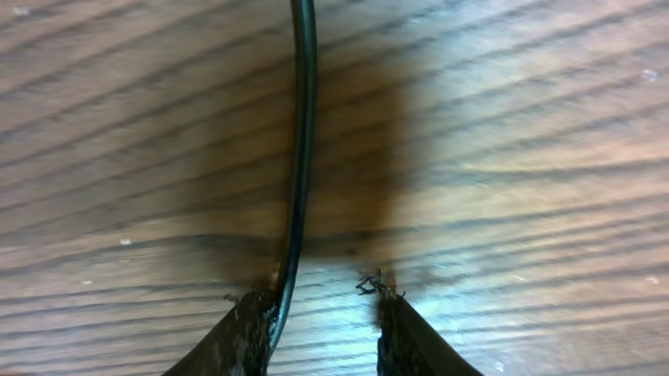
Q: What depth would a depth sensor at the camera report for point column 397, row 40?
a: 1.4 inches
b: 3.0 inches
A: b
Q: Is point column 598, row 348 in excess of 9.7 inches from the lens?
a: No
b: Yes
A: a
Q: Checking: how far is point column 422, row 134 from my camera right now?
a: 2.2 inches
b: 3.2 inches
A: b
Q: Does point column 23, row 78 fall at a range of less than 5.1 inches from the camera?
a: No
b: Yes
A: b
Q: Along the viewing direction, how far away is point column 97, row 330?
a: 2.7 inches
b: 4.1 inches
A: b
Q: Quick check: how far is point column 97, row 330 from point column 431, row 285?
a: 7.7 inches
b: 28.4 inches
c: 4.0 inches
d: 14.8 inches
A: c
Q: What's the depth to point column 185, row 146?
a: 6.2 inches
b: 3.3 inches
A: b
Q: How much distance separates the camera from point column 431, row 285?
a: 14.2 inches
b: 7.3 inches
c: 27.6 inches
d: 3.8 inches
A: d
